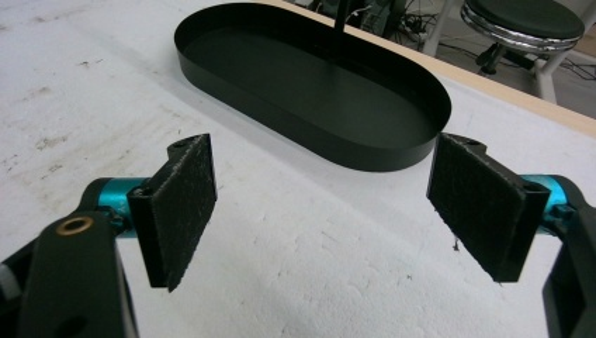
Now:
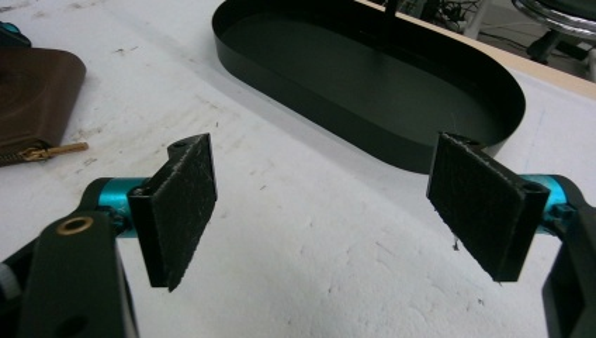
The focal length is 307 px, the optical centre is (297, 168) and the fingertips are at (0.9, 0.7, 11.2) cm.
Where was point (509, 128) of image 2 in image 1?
[437, 130]
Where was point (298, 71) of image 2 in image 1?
[257, 82]
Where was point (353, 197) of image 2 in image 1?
[302, 193]
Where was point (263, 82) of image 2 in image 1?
[224, 92]
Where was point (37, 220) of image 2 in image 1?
[3, 224]
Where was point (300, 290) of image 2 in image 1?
[252, 275]
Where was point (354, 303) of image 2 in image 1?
[301, 284]
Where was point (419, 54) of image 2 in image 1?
[367, 65]
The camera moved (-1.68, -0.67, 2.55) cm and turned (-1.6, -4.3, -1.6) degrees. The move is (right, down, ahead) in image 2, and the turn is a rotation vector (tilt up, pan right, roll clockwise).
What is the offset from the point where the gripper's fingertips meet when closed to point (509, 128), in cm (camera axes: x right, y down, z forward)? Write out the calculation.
In image 1: (437, 130)
Lens distortion: small
With the camera's turn undone = (437, 130) rotated by (1.6, 4.3, 1.6) degrees = (468, 124)
Shift in x = 468 − 509 = -41 px
Pixels from centre = 468 − 297 = 171 px
Depth = (focal length × move right − pixels from centre × move ahead) ÷ shift = (307 × (-1.68) − 171 × 2.55) ÷ (-41) = (-515.76 − 436.05) ÷ (-41) = -951.81 ÷ (-41) = 23.2 cm
Right of the camera ≈ 16.2 cm
Down from the camera ≈ -3.0 cm
From the fingertips = (right, down, depth) − fingertips = (16.2, -3.0, 23.2) − (0.9, 0.7, 11.2) = (15.3, -3.7, 12.0) cm
Is that point where the fingertips would close? no
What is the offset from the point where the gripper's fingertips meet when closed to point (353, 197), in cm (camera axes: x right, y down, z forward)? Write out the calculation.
In image 1: (302, 193)
Lens distortion: small
With the camera's turn undone = (302, 193) rotated by (1.6, 4.3, 1.6) degrees = (325, 185)
Shift in x = 325 − 353 = -28 px
Pixels from centre = 325 − 297 = 28 px
Depth = (focal length × move right − pixels from centre × move ahead) ÷ shift = (307 × (-1.68) − 28 × 2.55) ÷ (-28) = (-515.76 − 71.4) ÷ (-28) = -587.16 ÷ (-28) = 21.0 cm
Right of the camera = (x − centre x) × depth ÷ focal length = (353 − 297) × 21.0 ÷ 307 = 3.8 cm
Down from the camera = (y − centre y) × depth ÷ focal length = (197 − 168) × 21.0 ÷ 307 = 2.0 cm
From the fingertips = (right, down, depth) − fingertips = (3.8, 2.0, 21.0) − (0.9, 0.7, 11.2) = (2.9, 1.3, 9.8) cm
Is that point where the fingertips would close? no
